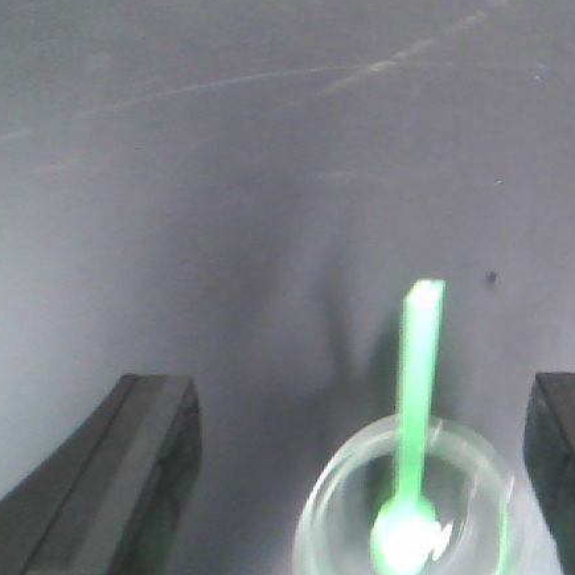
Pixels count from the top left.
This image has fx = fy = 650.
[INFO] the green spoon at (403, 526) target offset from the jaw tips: 1.1 cm to the right, 7.3 cm down, 4.6 cm forward
